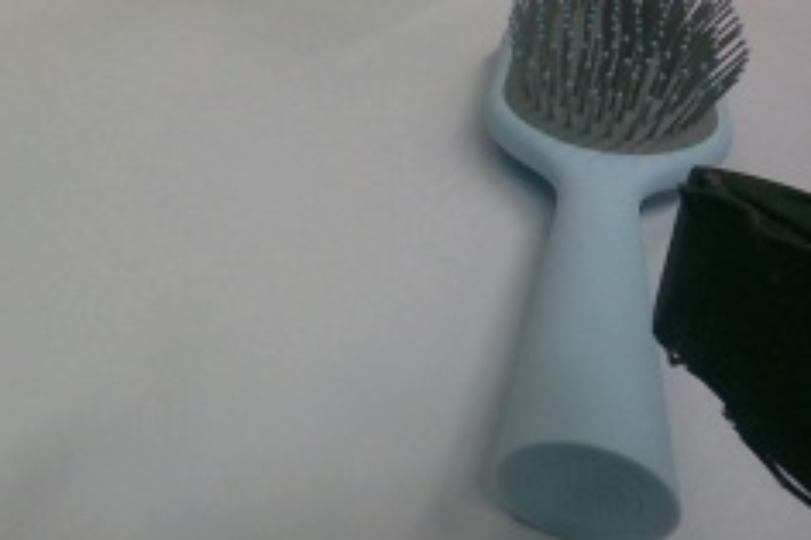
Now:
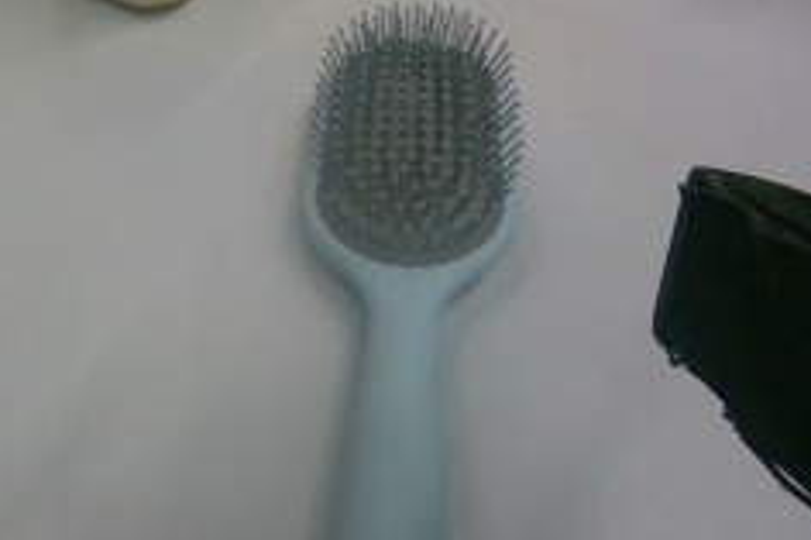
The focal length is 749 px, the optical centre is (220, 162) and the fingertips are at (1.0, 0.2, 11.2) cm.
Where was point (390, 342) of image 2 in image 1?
[581, 218]
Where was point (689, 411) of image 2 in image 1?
out of view
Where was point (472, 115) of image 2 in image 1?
[684, 35]
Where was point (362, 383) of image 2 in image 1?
[544, 266]
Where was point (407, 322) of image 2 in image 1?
[603, 200]
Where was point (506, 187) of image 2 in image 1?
[722, 100]
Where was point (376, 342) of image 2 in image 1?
[564, 221]
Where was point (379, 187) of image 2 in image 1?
[576, 81]
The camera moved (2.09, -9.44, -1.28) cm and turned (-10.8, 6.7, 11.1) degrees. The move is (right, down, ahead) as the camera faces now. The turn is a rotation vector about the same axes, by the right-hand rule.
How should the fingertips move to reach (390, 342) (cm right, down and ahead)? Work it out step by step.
Match in image 1: (581, 218)
Lens distortion: small
Corrected for the turn = (581, 218) rotated by (10.8, -6.7, -11.1) degrees = (473, 18)
Parallax in y = 18 - 342 = -324 px
Pixels from centre = 18 - 162 = -144 px
Depth = (focal length × move down - pixels from centre × move ahead) / parallax = (749 × (-9.44) - (-144) × (-1.28)) / (-324) = (-7070.56 - 184.32) / (-324) = -7254.88 / (-324) = 22.4 cm
Right of the camera = (x - centre x) × depth / focal length = (390 - 220) × 22.4 / 749 = 5.1 cm
Down from the camera = (y - centre y) × depth / focal length = (342 - 162) × 22.4 / 749 = 5.4 cm
From the fingertips = (right, down, depth) - fingertips = (5.1, 5.4, 22.4) - (1.0, 0.2, 11.2) = (4.1, 5.2, 11.2) cm
Between the fingers? no
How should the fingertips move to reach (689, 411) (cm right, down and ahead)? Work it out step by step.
Match in image 1: out of view, so can't triangulate
Estimated depth ≈ 21.3 cm
Right of the camera ≈ 13.5 cm
Down from the camera ≈ 7.1 cm
From the fingertips = (right, down, depth) - fingertips = (13.5, 7.1, 21.3) - (1.0, 0.2, 11.2) = (12.5, 6.9, 10.1) cm
Between the fingers? no
